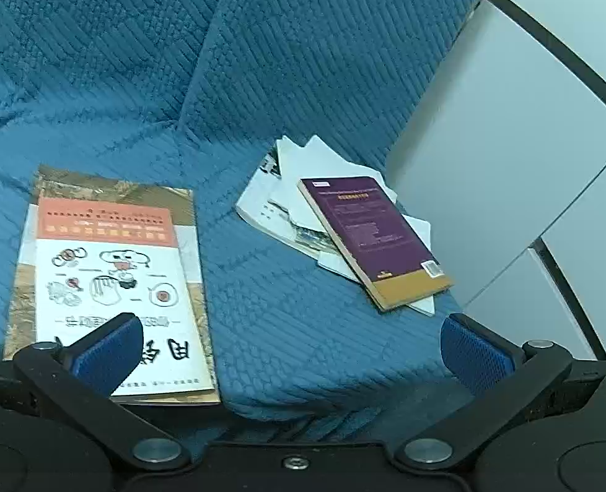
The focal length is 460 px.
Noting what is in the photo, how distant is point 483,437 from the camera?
65 mm

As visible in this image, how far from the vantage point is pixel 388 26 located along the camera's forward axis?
1.996ft

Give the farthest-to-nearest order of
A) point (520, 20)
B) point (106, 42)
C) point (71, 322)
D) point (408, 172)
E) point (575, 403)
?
point (408, 172) → point (520, 20) → point (106, 42) → point (71, 322) → point (575, 403)

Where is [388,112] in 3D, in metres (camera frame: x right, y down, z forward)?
(0.141, -0.217, 0.727)

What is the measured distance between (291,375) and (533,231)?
17.16 inches

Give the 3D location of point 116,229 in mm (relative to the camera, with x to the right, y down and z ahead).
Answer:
(-195, -15, 458)

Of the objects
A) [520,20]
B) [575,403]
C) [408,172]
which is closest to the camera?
[575,403]

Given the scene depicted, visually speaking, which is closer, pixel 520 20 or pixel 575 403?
pixel 575 403

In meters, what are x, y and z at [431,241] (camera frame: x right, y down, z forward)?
(0.235, -0.006, 0.829)

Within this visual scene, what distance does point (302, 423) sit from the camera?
0.51m

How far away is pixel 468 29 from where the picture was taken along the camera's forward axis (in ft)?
2.35

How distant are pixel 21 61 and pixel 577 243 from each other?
32.47 inches

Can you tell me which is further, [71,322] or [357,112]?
[357,112]

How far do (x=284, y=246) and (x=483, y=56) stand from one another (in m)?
0.48

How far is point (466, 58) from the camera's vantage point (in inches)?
28.82

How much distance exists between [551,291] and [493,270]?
0.377 feet

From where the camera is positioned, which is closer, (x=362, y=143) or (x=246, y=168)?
(x=246, y=168)

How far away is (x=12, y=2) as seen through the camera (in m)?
0.45

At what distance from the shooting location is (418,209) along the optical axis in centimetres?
85.3

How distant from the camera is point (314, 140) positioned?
73.9 centimetres

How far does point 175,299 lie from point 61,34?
0.40 meters

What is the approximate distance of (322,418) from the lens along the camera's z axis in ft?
1.69

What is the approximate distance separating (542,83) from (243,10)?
0.46 metres
